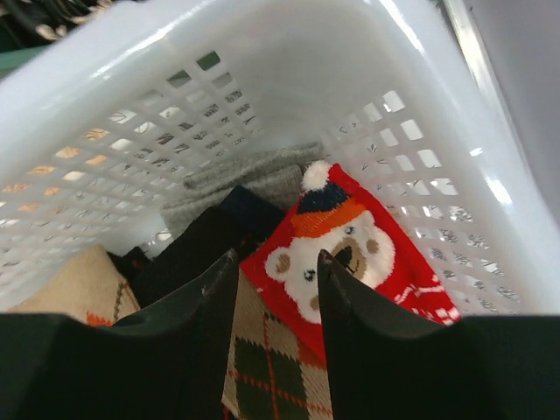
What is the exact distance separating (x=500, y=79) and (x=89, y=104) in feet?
0.751

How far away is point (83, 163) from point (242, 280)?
86 mm

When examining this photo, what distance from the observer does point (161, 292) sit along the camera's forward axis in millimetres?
164

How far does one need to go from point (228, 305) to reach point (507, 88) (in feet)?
0.702

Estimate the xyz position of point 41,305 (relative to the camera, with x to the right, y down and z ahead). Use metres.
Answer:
(-0.121, 0.046, 0.172)

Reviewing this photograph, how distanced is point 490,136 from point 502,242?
3.4 cm

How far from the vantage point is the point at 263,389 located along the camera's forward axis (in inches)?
5.92

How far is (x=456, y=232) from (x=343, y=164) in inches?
2.32

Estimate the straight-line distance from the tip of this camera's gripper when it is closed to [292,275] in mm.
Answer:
27

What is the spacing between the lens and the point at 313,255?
165 mm

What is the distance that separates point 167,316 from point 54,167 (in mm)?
67

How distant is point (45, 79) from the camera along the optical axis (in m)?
0.086

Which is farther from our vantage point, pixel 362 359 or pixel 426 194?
pixel 426 194

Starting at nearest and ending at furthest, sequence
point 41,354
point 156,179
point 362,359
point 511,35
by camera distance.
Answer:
point 41,354 → point 362,359 → point 156,179 → point 511,35

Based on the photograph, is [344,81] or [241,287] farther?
[241,287]

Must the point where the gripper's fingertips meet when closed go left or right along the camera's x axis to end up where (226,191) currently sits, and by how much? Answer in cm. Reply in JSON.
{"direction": "left", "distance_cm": 2.5}

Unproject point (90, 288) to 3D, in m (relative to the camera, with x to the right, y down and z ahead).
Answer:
(-0.090, 0.035, 0.161)

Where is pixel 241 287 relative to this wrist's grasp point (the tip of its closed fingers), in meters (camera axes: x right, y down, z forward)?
(-0.018, 0.016, 0.017)

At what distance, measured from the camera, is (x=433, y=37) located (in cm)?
8.6

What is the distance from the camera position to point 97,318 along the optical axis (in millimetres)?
157

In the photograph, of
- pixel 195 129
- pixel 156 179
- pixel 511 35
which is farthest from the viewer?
pixel 511 35

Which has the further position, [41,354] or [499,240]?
[499,240]

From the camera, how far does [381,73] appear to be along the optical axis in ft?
0.330

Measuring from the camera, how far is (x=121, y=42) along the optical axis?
0.279 feet

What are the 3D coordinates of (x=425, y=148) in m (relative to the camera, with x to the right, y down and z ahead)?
(0.045, -0.021, 0.107)

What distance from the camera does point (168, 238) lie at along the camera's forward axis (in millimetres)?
192

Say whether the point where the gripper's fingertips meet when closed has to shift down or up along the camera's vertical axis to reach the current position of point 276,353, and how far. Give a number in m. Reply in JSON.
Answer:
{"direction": "down", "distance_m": 0.045}
